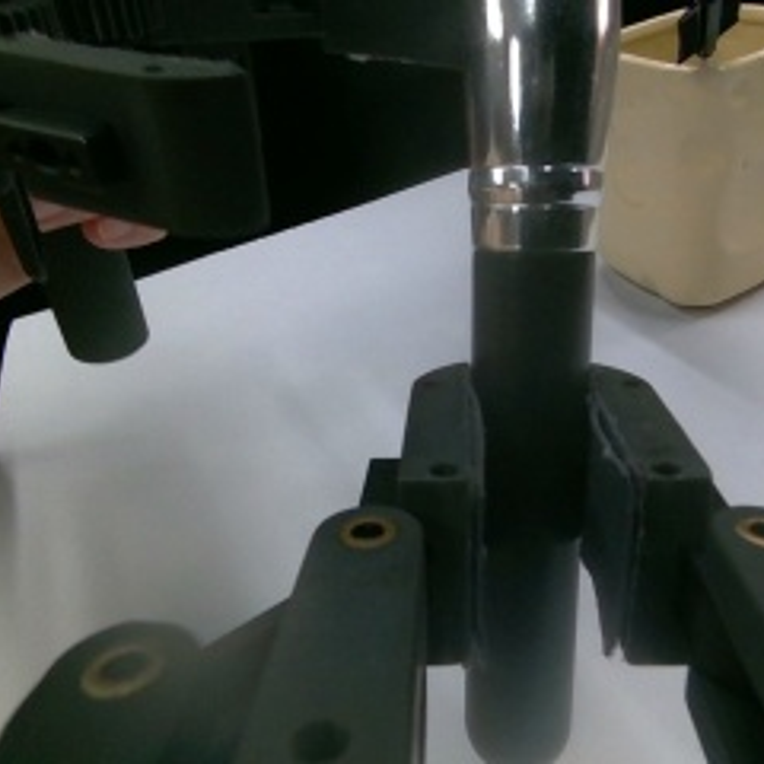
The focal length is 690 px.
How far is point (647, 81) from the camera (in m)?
0.27
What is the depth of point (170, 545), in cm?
25.5
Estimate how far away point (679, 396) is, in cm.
27.2
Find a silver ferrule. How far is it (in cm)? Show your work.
Location: (545, 52)
Edge pixels: (472, 125), (606, 125)
Size in pixels = 606 - 472 = 134 px
Actual size: about 1.5 cm
Distance = focal length * actual size / size in pixels = 690 * 1.5 / 134 = 7.7 cm
